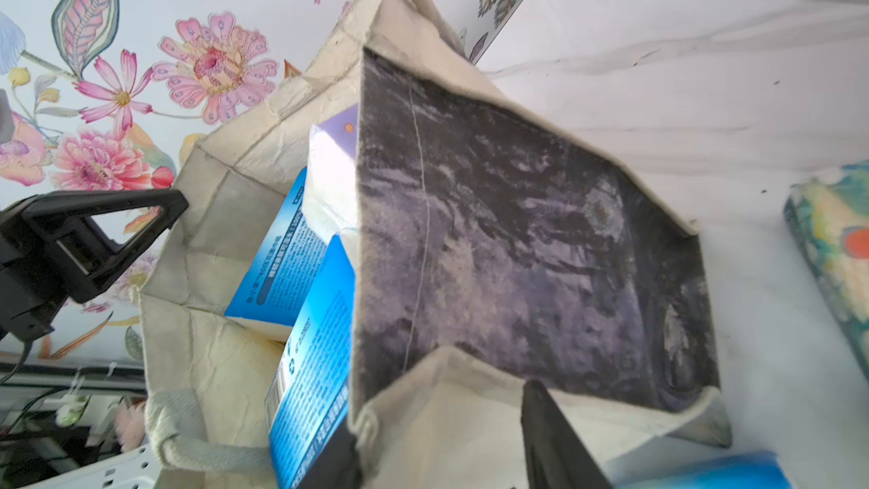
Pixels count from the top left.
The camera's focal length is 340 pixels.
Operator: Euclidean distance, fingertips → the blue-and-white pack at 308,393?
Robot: I estimate 4.7 in.
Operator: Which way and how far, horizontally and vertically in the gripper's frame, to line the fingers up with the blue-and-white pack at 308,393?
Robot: It's 3.0 in to the left and 2.9 in down.
